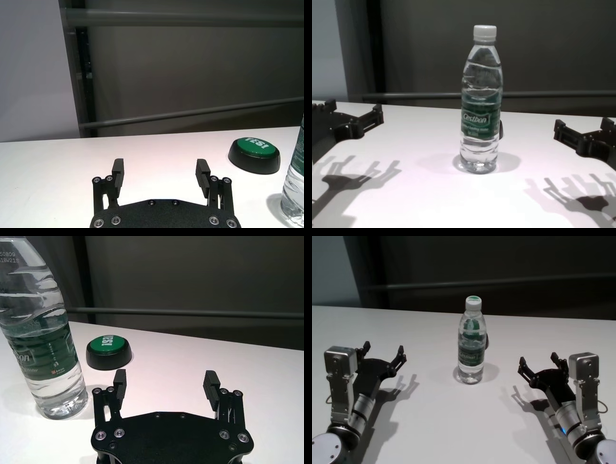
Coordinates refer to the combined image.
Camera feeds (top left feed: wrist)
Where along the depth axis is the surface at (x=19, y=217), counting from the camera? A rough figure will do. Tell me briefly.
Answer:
10 inches or so.
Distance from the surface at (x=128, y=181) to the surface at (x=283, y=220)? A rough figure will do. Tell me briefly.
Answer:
About 9 inches.
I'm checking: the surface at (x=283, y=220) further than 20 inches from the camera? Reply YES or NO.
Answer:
NO
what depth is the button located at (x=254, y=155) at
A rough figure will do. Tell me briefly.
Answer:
About 13 inches from the camera.
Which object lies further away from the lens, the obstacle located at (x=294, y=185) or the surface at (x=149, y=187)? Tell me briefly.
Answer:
The surface at (x=149, y=187) is more distant.
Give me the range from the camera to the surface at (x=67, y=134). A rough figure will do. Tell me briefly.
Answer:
The depth is 20 inches.
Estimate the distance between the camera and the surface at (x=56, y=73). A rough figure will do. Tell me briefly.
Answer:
Looks like 18 inches.
